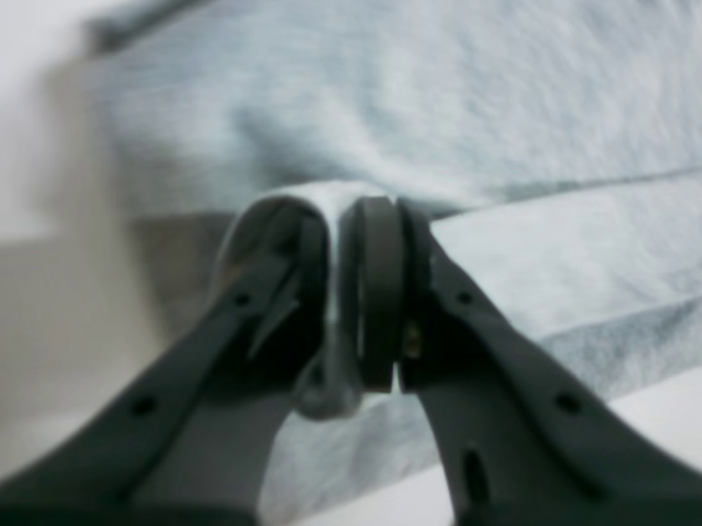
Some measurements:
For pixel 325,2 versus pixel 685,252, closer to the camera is pixel 325,2.
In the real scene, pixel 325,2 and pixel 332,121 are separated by 4.7 cm, point to point.
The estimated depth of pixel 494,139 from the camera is 18.7 cm.
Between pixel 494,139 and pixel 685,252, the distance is 10.7 cm.
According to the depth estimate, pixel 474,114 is 18.5 cm from the camera.
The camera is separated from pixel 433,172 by 18.2 cm.
